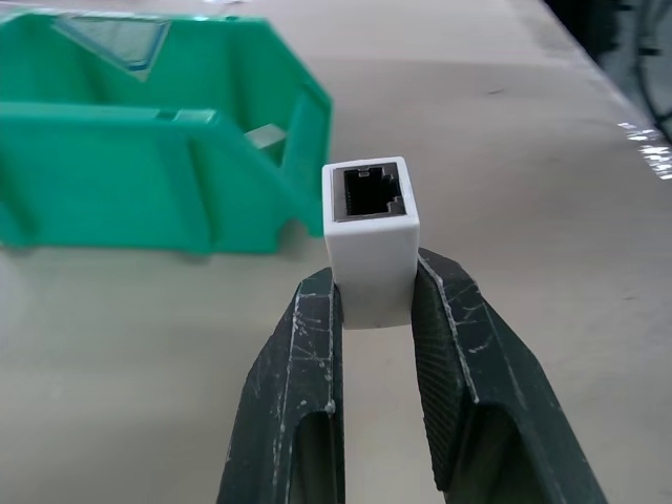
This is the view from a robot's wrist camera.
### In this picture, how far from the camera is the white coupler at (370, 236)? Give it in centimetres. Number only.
7.5

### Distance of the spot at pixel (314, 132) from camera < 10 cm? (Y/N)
N.

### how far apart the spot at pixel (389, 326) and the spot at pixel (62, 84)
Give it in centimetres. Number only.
23.8

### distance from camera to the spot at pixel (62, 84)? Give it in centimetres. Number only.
22.8

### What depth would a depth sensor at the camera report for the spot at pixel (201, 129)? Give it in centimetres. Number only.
14.2

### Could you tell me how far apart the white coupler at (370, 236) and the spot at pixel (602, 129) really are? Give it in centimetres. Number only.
29.4

